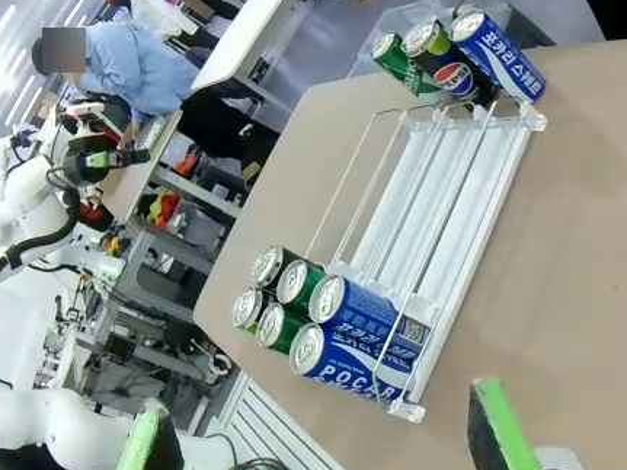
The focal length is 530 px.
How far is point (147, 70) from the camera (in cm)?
230.3
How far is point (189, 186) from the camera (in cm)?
244.5
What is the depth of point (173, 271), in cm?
310.0
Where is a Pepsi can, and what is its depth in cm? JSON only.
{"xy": [428, 47], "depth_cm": 60.9}
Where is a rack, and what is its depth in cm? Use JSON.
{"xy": [415, 236], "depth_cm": 67.4}
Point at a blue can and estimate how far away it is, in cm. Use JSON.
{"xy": [345, 307], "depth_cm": 50.4}
